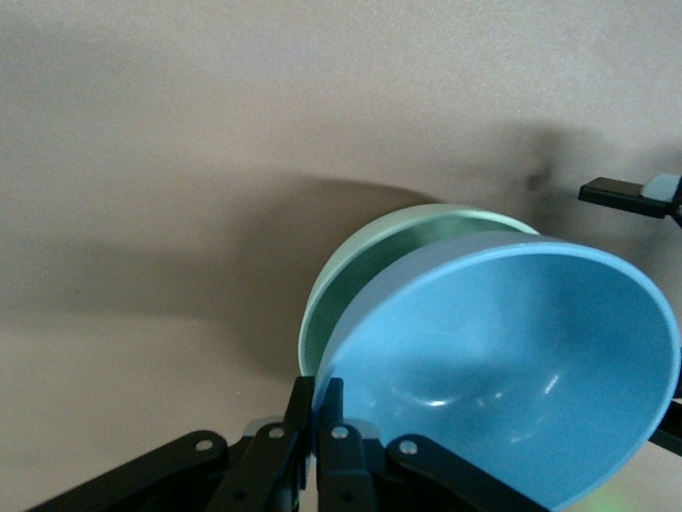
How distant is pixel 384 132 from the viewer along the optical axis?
0.20m

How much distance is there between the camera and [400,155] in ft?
0.68

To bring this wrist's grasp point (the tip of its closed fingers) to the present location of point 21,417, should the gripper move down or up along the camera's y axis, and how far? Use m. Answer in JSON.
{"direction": "down", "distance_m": 0.031}

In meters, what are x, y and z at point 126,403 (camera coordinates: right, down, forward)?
(-0.133, 0.087, 0.250)

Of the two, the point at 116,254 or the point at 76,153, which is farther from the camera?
the point at 116,254

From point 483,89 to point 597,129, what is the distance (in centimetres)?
7.0

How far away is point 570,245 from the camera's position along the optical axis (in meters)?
0.12

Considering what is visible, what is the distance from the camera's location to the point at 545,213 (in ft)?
0.76

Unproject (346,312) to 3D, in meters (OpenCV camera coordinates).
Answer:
(0.001, 0.018, 0.145)

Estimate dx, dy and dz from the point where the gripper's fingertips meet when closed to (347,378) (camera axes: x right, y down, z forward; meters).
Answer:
(0.012, -0.013, 0.010)

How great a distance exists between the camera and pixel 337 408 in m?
0.14

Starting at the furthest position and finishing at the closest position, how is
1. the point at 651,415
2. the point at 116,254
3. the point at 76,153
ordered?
the point at 116,254 → the point at 76,153 → the point at 651,415

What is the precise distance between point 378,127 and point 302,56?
0.155 feet

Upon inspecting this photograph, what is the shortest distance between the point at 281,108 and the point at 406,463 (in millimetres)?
154

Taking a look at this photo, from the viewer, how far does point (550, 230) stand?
239 millimetres

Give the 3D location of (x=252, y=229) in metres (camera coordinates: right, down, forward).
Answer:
(-0.047, -0.016, 0.212)

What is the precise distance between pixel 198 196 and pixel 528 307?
16.1cm

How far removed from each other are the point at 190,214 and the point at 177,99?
0.176 feet

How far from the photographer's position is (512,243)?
12.2 centimetres

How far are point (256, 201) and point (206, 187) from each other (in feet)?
0.08

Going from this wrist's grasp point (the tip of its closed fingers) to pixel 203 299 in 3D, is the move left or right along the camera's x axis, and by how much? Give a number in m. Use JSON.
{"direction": "left", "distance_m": 0.067}

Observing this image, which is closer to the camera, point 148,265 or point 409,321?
point 409,321

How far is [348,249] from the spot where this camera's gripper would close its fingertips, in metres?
0.07

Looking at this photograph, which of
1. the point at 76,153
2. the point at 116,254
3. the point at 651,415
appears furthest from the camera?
the point at 116,254

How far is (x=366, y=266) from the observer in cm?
20.5

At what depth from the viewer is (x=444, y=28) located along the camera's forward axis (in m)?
0.18
